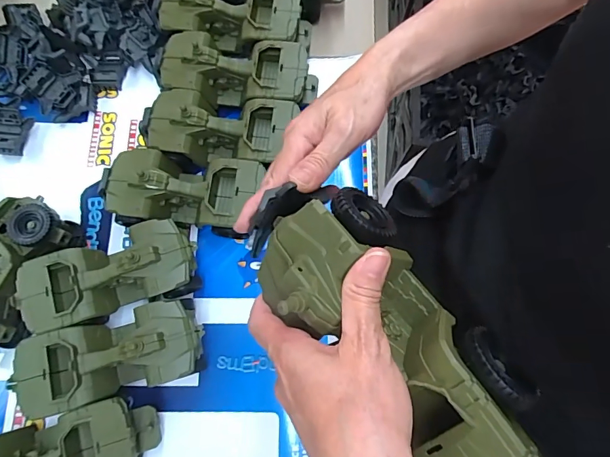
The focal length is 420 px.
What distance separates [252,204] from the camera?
11.29 inches

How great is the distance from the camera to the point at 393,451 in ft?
0.57

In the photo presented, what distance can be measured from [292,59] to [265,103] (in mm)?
65

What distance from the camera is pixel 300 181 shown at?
27.0 centimetres

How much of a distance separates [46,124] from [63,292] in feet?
0.77

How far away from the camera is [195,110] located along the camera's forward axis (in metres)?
0.47

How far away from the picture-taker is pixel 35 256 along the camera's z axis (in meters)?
0.44

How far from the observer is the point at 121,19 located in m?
0.55

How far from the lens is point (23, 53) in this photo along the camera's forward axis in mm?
535

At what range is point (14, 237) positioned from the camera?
0.42 m

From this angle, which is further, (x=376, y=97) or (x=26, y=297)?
(x=26, y=297)

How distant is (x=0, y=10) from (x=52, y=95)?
14.3 cm

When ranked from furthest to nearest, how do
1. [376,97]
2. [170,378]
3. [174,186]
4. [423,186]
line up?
[174,186], [170,378], [423,186], [376,97]

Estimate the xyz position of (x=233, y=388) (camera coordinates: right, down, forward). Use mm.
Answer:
(-80, 180, 468)

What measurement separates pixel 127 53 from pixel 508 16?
446mm

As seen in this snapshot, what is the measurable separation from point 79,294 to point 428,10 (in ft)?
1.34

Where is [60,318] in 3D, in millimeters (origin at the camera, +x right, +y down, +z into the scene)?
(-246, 91, 420)

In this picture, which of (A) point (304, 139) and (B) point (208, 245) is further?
(B) point (208, 245)

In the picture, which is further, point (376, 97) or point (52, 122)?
point (52, 122)

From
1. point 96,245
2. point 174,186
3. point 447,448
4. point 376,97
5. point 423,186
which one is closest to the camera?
point 447,448

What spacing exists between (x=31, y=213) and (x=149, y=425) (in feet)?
0.82

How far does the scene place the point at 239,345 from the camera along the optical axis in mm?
481

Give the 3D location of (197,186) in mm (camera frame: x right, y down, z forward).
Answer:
(-118, -47, 460)
